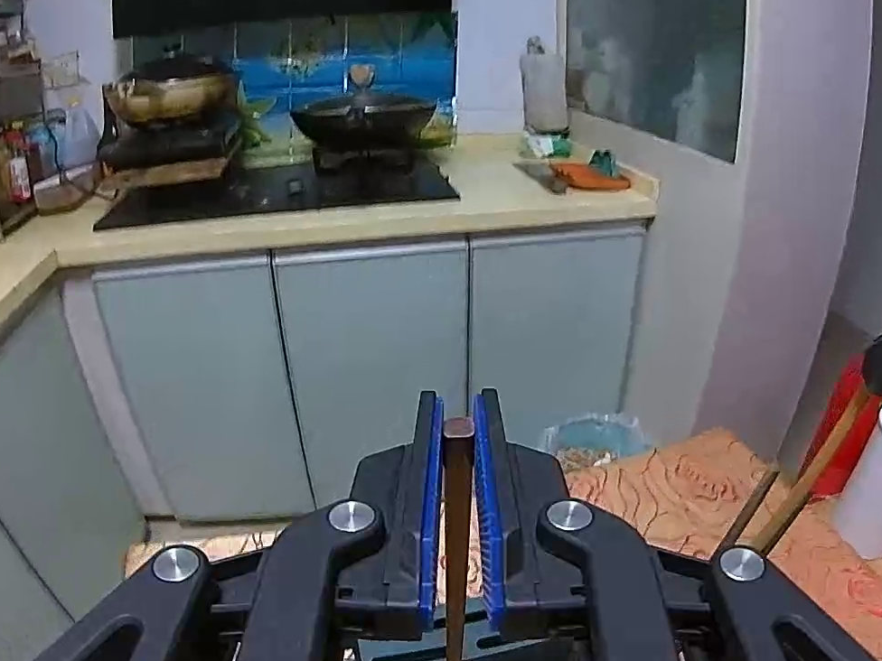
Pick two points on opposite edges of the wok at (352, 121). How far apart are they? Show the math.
Actual size ~ 28.2 cm
Endpoints: (296, 125), (431, 116)
Size in the image = sqrt((431 - 296)**2 + (125 - 116)**2) = 135 px
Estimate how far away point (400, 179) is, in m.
1.182
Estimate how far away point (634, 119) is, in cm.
114.7
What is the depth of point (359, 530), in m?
0.075
